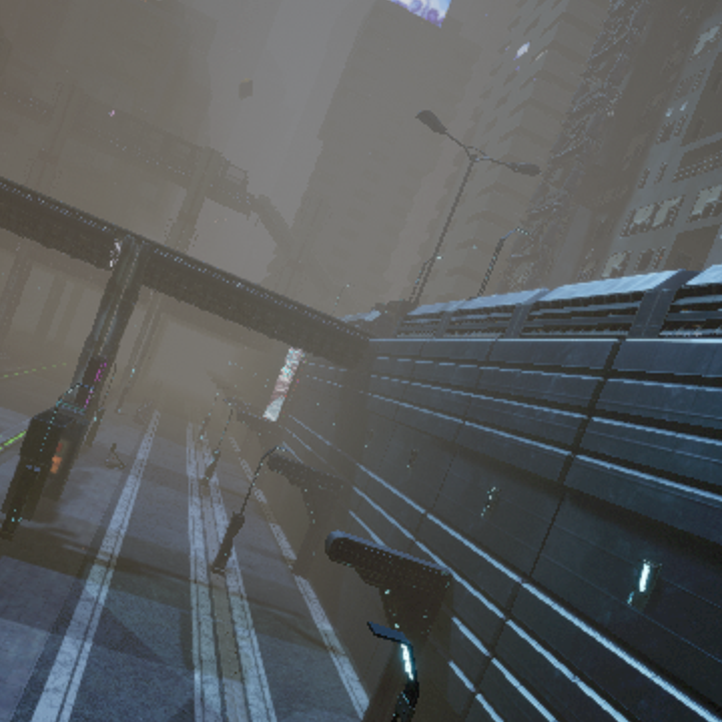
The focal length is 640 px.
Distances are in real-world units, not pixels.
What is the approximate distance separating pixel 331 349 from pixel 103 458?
1507cm

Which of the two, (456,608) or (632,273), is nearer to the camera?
(456,608)

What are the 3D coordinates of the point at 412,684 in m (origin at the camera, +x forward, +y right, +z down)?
(8.36, 0.65, 4.36)

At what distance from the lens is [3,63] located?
6565 cm

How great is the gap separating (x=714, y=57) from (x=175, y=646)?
148 feet

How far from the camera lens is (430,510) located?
21.4 meters

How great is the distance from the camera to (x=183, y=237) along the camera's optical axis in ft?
247

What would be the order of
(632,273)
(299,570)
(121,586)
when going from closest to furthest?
(121,586) < (299,570) < (632,273)

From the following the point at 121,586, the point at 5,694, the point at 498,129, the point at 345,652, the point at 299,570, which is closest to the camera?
the point at 5,694

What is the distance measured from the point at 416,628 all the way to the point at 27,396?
151 ft

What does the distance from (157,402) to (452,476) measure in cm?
6179

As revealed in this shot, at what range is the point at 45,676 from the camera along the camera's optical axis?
43.7ft

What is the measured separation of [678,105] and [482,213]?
2644cm

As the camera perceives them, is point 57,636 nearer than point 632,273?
Yes

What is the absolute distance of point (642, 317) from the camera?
51.6 feet

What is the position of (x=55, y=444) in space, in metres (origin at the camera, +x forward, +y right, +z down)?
(21.52, -10.86, 2.99)

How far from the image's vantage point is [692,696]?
1039 cm

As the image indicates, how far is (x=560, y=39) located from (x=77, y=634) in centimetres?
7178

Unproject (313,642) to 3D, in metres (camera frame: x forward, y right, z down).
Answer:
(21.79, -1.73, 9.99)

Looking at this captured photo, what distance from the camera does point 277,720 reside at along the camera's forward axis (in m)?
15.7

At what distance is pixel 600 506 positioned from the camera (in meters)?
14.0

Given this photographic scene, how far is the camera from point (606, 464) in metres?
14.1

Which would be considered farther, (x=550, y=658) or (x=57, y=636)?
(x=57, y=636)
